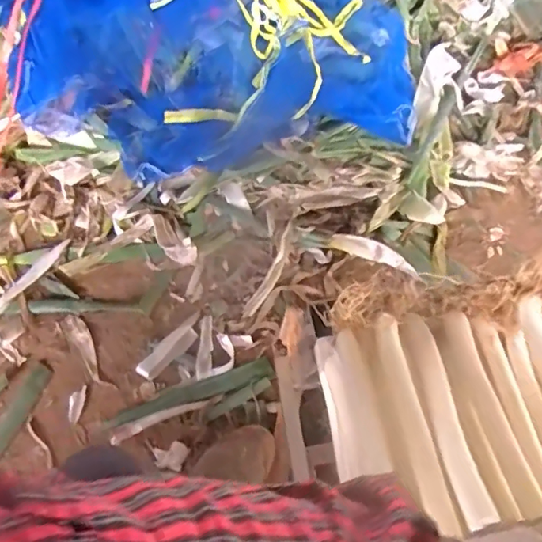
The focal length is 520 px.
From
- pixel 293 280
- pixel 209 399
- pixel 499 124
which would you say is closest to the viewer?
pixel 209 399

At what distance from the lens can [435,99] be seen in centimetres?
111.5

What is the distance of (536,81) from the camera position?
4.093ft

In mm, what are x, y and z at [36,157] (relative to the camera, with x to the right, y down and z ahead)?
(-467, -227, 988)

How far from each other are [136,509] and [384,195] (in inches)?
34.08

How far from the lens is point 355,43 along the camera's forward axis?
1039mm

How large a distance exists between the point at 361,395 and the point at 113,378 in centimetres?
43.1

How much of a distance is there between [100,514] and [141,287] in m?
0.72

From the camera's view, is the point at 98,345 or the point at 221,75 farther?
the point at 221,75

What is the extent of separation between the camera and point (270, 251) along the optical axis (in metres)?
0.97

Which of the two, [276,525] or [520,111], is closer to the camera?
[276,525]

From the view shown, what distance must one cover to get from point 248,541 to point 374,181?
86.0cm

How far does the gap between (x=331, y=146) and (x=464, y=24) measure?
589 mm

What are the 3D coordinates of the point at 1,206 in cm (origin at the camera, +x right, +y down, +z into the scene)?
(-51.8, -12.5, 95.7)

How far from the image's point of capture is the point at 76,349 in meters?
0.86

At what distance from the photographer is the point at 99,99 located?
94.7 cm

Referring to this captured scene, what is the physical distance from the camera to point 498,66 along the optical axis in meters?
1.25

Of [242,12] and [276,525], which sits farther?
[242,12]

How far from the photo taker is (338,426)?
0.61 m

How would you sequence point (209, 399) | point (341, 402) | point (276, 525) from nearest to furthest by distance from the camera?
point (276, 525) < point (341, 402) < point (209, 399)

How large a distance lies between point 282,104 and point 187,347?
1.648ft

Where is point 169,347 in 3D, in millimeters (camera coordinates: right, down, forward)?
(-170, 126, 865)

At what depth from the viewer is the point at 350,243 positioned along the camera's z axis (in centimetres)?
97.4
